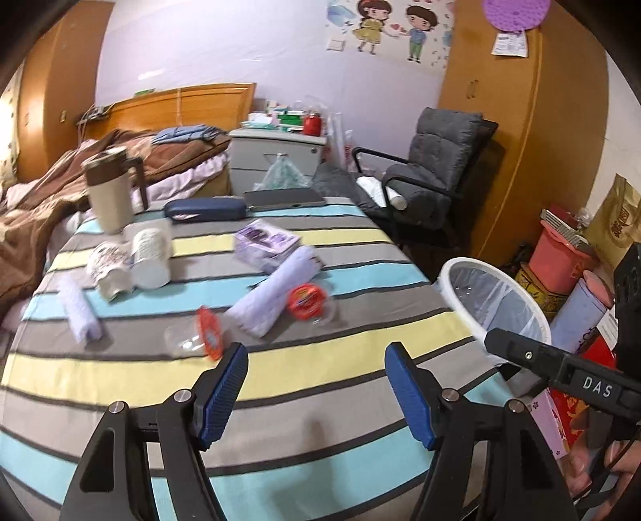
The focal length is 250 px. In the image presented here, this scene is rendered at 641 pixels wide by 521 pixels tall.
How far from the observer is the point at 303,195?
480mm

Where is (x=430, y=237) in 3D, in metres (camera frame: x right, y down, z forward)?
(0.375, -0.147, 0.755)

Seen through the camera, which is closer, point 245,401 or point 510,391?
point 245,401

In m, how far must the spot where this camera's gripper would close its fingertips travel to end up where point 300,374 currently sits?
0.078

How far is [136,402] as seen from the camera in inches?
5.43

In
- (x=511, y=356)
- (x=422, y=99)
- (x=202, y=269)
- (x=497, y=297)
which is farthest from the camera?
(x=422, y=99)

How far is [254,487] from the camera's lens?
115mm

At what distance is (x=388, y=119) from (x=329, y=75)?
419 millimetres

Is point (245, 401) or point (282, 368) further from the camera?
point (282, 368)

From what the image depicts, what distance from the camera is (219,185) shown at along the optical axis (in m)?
0.896

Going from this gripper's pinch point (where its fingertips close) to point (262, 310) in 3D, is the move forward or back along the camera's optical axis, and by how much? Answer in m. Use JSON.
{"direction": "forward", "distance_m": 0.084}

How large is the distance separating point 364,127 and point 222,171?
0.813 meters

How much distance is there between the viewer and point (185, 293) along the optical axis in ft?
0.785

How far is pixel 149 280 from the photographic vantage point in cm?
22.4

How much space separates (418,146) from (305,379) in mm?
958

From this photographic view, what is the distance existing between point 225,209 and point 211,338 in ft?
0.825

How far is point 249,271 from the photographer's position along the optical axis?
288 mm

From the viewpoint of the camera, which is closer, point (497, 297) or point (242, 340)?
point (242, 340)

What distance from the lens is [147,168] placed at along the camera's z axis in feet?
2.381

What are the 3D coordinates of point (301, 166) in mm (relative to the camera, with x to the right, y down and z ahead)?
(-67, -462, 916)

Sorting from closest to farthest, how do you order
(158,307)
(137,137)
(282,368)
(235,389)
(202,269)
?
(235,389) < (282,368) < (158,307) < (202,269) < (137,137)

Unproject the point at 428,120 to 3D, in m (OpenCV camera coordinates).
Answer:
(0.417, -0.609, 0.719)

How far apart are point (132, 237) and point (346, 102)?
1328 millimetres

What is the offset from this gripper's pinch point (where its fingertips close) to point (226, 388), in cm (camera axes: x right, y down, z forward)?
(-3.5, 0.7, -4.6)

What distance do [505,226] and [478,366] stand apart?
72.8cm

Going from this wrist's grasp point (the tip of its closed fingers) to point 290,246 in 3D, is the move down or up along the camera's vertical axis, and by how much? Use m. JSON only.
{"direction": "up", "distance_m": 0.074}

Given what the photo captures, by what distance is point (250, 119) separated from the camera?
991 mm
